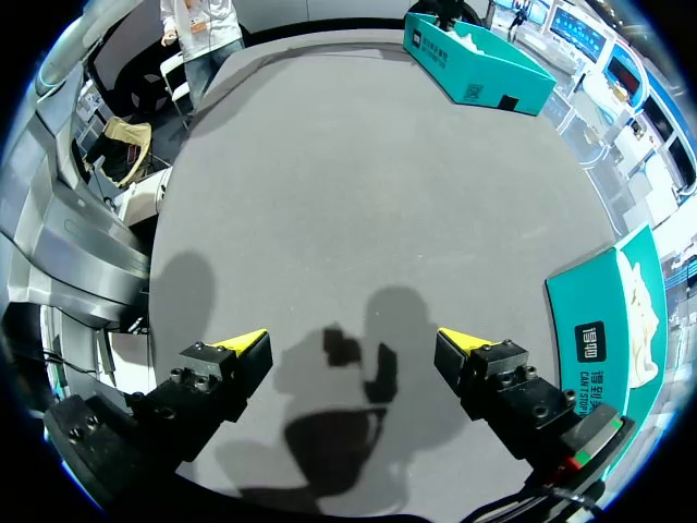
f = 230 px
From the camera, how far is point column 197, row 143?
The camera is 37.1 centimeters from point column 197, row 143.
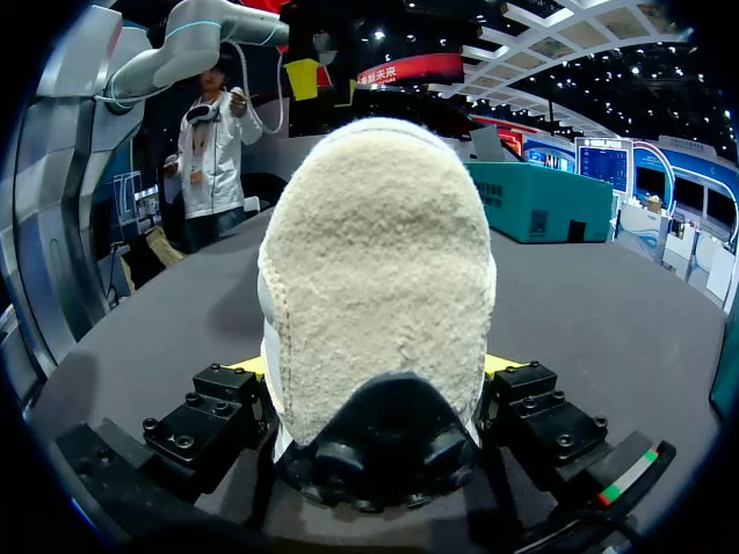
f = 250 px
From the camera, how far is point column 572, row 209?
The camera is 33.7 centimeters from point column 572, row 209.
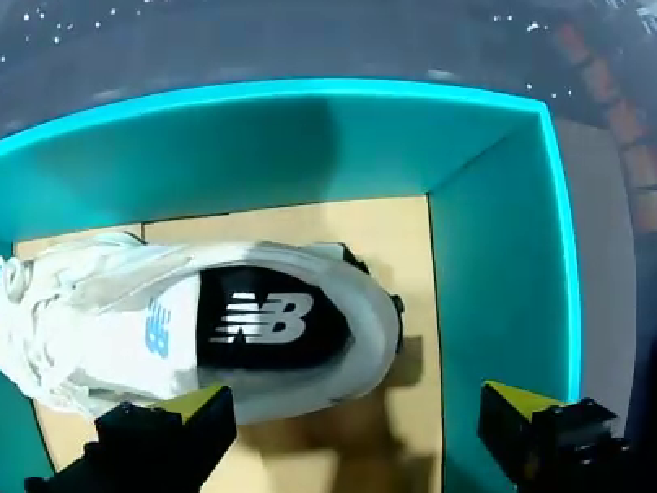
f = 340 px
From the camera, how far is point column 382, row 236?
The camera is 24.3 centimeters from point column 382, row 236.
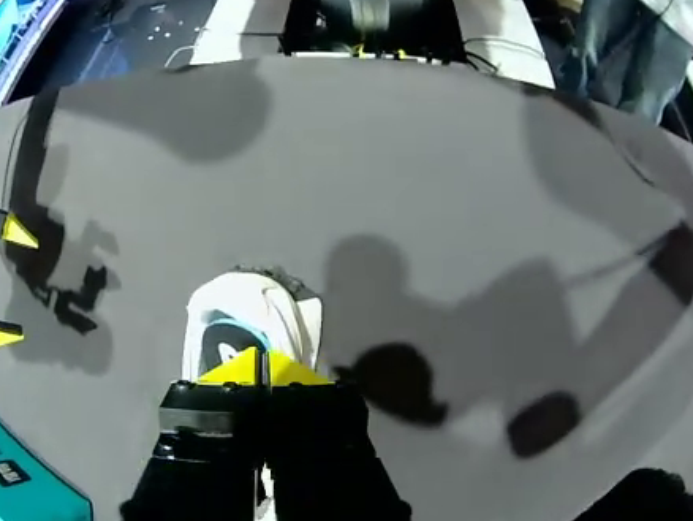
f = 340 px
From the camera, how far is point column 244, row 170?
The camera is 32.1 centimeters from point column 244, row 170.
